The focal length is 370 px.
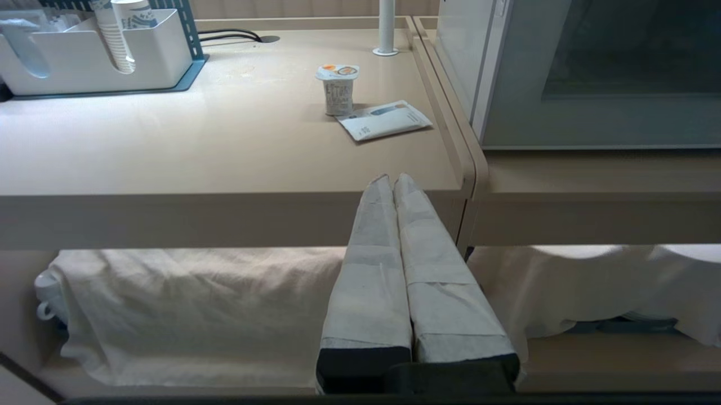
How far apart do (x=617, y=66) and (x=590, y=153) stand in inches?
4.62

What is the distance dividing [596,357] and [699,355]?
227 mm

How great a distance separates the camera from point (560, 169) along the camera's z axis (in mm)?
455

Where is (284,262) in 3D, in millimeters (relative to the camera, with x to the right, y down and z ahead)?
(-152, 109, 737)

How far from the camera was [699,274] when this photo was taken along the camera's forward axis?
26.86 inches

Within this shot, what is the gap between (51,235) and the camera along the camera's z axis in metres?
0.470

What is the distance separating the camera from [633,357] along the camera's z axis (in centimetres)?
78.2

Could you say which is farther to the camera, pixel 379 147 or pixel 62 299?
pixel 62 299

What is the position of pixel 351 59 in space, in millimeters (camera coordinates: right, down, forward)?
(-18, -309, 759)

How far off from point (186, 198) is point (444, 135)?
33.7cm

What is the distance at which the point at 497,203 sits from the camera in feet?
1.431

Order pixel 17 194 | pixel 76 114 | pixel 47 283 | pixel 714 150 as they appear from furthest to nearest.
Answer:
pixel 47 283
pixel 76 114
pixel 714 150
pixel 17 194

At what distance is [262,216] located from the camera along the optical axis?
1.466 ft

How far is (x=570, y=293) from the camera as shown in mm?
722

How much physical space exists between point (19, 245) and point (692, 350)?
1246 millimetres

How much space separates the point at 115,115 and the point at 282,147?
303mm

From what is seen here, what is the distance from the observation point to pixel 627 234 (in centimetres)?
47.9

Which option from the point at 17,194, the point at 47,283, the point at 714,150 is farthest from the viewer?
the point at 47,283

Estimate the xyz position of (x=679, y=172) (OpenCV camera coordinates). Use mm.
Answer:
(397, -44, 449)

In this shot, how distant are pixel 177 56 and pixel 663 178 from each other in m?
0.779

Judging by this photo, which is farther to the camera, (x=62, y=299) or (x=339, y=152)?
(x=62, y=299)

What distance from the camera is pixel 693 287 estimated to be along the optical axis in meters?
0.702

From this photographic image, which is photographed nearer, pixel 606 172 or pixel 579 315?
pixel 606 172
